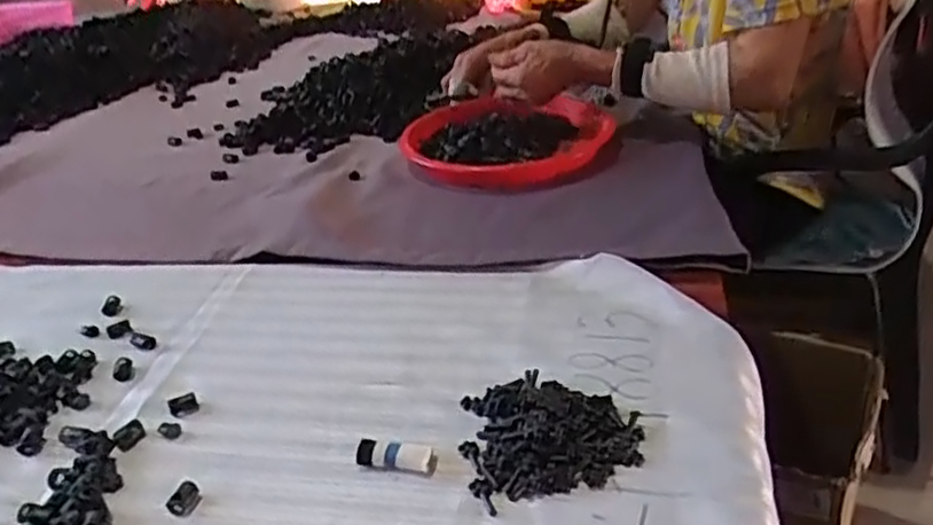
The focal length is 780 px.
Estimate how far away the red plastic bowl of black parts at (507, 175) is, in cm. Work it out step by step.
Endpoints: (397, 142), (611, 139)
Actual size ~ 22.6 cm
Size in the image = sqrt((611 - 397)**2 + (142 - 139)**2) = 214 px
Distance from the camera = focal length * actual size / size in the image = 780 * 22.6 / 214 = 82.4 cm
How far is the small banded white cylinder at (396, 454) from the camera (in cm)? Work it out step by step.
Endpoints: (356, 450), (436, 461)
Actual size ~ 5.2 cm
Size in the image = sqrt((436 - 356)**2 + (461 - 450)**2) = 81 px
Distance from the camera = focal length * actual size / size in the image = 780 * 5.2 / 81 = 50.1 cm
